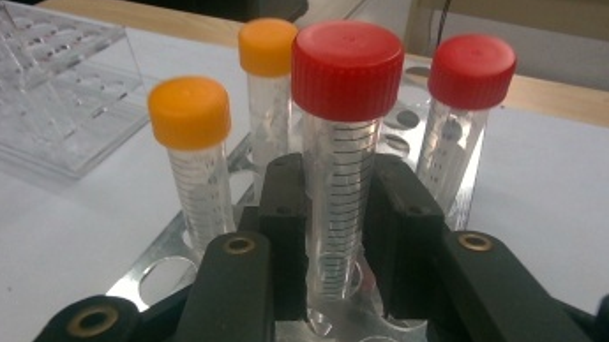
Q: To pass between the orange-capped tube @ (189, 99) and the red cap @ (346, 53) without going around either, which side of the red cap @ (346, 53) should the fingers skim past, left or right?
A: left
Q: If you stood beside the camera facing the same way as the lens, which side is the orange-capped tube on, right or left?
A: left
